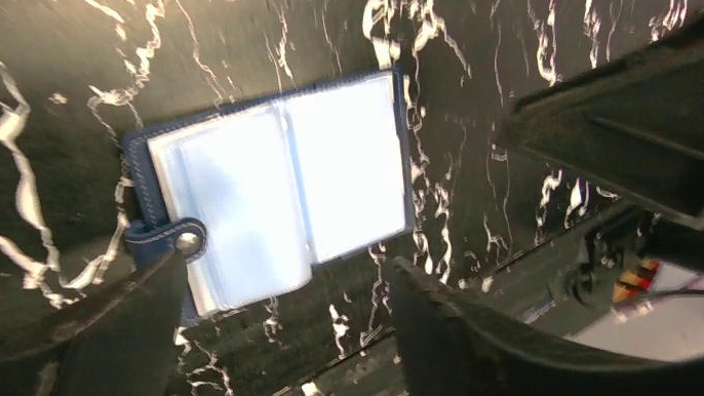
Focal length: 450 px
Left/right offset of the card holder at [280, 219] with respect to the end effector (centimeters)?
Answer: left: 0.2 centimetres
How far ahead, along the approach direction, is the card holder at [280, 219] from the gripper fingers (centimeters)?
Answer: 5.8 centimetres
